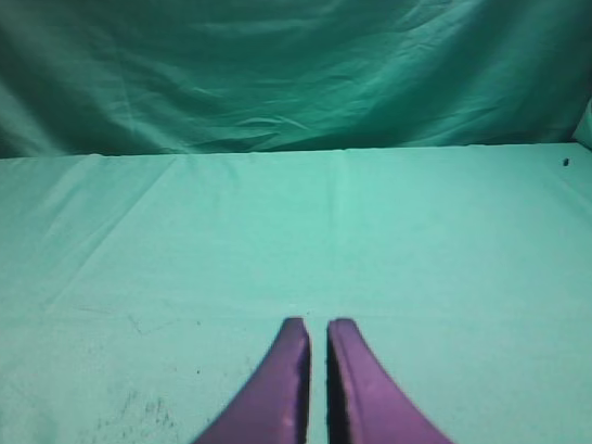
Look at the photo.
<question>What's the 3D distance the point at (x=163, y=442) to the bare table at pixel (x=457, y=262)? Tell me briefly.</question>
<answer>Roughly 27.4 cm.</answer>
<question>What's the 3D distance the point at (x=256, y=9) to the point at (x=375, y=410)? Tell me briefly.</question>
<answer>Roughly 67.6 cm.</answer>
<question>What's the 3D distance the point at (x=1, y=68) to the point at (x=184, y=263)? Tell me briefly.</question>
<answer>Roughly 49.0 cm.</answer>
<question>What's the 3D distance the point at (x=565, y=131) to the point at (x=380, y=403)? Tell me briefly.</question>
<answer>Roughly 72.8 cm.</answer>
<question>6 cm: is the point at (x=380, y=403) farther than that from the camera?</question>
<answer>Yes</answer>
